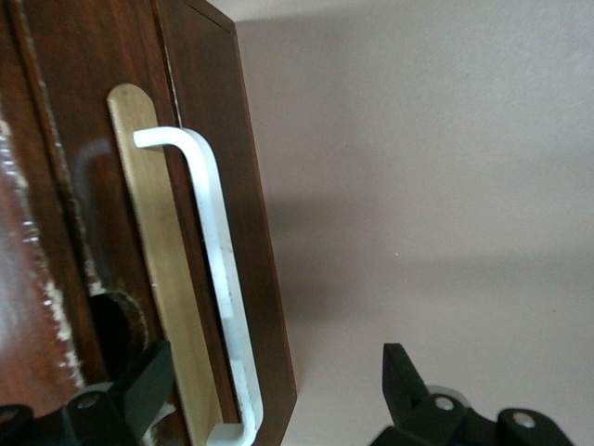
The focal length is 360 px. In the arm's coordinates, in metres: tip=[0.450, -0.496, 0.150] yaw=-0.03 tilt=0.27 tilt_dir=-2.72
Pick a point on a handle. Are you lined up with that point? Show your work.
Handle: pixel (195, 148)
Where the gripper would land: (332, 261)
Gap right in the image ≈ -0.034 m
Gap up in the image ≈ 0.097 m
Image right, in the arm's axes = (cos(yaw), sin(yaw)) = (cos(-0.03), sin(-0.03)) = (1.000, -0.030)
Image up, in the arm's axes = (-sin(yaw), cos(yaw)) = (0.030, 1.000)
Move = gap right × image right + gap up × image up = -0.034 × (1.000, -0.030) + 0.097 × (0.030, 1.000) = (-0.031, 0.098) m
Target = tip + move = (0.450, -0.496) + (-0.031, 0.098) = (0.419, -0.398) m
Distance to move = √((-0.031)² + 0.098²) = 0.103 m
Lined up (within 0.02 m)? 0.103 ≥ 0.02, so no
